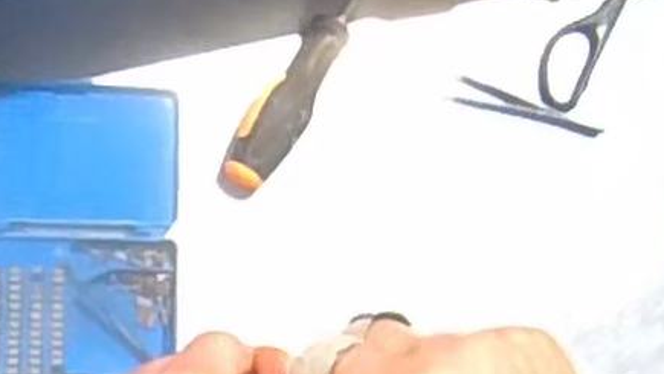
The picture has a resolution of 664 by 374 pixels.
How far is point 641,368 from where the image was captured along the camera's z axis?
0.600m

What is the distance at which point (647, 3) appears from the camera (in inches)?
24.98

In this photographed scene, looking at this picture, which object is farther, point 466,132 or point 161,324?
point 466,132

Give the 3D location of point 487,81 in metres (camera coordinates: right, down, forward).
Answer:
(0.082, -0.056, 0.612)

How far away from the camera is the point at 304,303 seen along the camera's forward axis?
578 millimetres

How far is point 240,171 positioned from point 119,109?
0.070 m

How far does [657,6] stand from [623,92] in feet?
0.176

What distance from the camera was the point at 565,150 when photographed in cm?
61.5

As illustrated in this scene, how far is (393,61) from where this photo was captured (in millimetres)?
602

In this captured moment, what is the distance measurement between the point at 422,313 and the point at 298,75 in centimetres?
14.2

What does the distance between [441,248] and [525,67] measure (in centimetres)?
10.7

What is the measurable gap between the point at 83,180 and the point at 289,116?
10.8 cm

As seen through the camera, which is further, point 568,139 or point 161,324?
point 568,139

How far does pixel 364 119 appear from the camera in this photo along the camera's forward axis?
0.597 metres

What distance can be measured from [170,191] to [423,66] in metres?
0.154

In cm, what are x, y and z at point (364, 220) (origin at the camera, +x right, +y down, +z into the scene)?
(1.6, 1.8, 59.3)

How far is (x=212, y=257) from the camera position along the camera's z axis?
0.561 meters

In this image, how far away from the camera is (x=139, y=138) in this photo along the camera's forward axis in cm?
56.1

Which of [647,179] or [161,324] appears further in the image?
[647,179]

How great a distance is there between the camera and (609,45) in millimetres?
627

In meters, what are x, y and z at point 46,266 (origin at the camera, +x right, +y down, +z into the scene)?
(-0.137, 0.038, 0.530)
